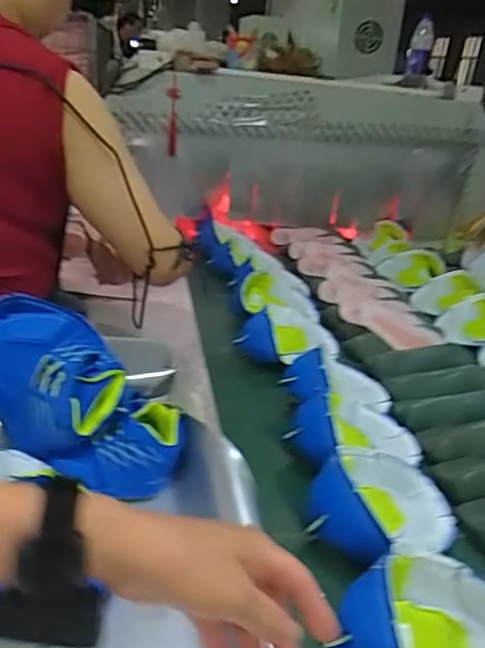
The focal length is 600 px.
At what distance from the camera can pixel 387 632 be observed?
520 mm

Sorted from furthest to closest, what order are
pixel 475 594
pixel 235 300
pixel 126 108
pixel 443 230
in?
pixel 443 230
pixel 126 108
pixel 235 300
pixel 475 594

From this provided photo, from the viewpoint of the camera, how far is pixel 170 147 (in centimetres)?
186.7

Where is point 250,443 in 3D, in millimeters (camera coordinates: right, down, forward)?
(12, 194, 955)

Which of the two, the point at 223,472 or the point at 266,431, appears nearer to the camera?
the point at 223,472

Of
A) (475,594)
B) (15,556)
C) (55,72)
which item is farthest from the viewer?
(55,72)

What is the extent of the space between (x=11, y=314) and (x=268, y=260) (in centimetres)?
100.9

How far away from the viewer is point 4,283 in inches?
34.48

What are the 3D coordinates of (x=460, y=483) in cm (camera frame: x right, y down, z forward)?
(30.3, 22.3, 82.1)

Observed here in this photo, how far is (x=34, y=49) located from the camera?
0.848 meters

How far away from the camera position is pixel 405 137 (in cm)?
201.7

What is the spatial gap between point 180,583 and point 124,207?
2.029 feet

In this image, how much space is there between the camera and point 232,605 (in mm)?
320

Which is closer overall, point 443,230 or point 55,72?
point 55,72

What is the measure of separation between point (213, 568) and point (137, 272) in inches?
25.04

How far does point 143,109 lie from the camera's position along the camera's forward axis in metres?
1.758

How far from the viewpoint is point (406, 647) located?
1.814 feet

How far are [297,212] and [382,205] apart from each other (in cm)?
29.6

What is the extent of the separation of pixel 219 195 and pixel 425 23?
85.3 cm

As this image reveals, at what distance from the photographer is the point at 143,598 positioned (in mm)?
324

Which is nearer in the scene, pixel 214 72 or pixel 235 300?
pixel 235 300

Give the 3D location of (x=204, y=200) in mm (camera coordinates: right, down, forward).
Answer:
(-128, -410, 2028)

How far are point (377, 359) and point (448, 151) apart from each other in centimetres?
116.4
